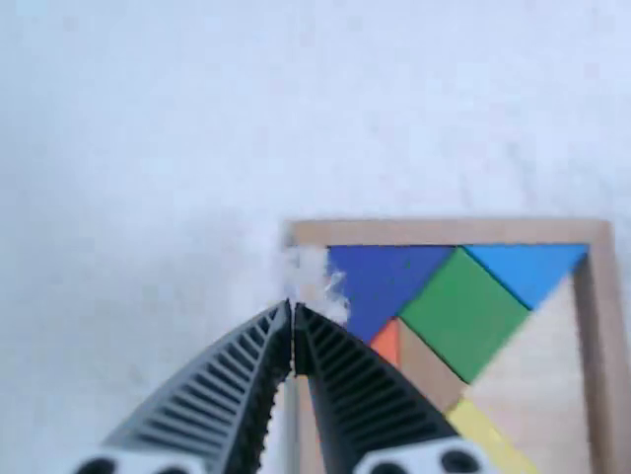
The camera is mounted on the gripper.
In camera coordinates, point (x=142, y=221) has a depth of 0.168 meters.
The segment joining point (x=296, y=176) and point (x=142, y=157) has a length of 0.059 meters.
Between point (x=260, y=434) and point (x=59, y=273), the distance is 0.110 meters.
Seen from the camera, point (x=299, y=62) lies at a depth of 0.175 meters.
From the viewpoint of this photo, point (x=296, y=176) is 0.170 meters away.
